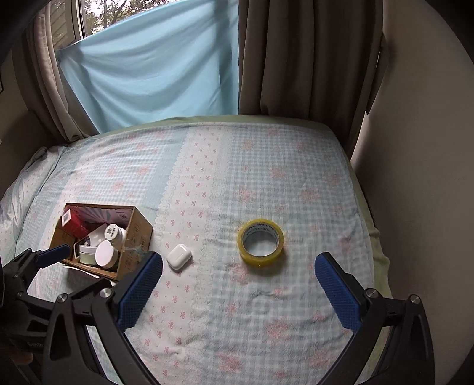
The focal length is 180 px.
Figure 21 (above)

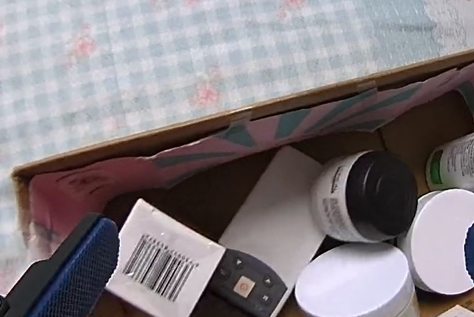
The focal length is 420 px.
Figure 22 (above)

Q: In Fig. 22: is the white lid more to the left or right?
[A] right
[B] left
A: A
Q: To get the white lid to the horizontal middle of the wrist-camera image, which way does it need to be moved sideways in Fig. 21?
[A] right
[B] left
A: A
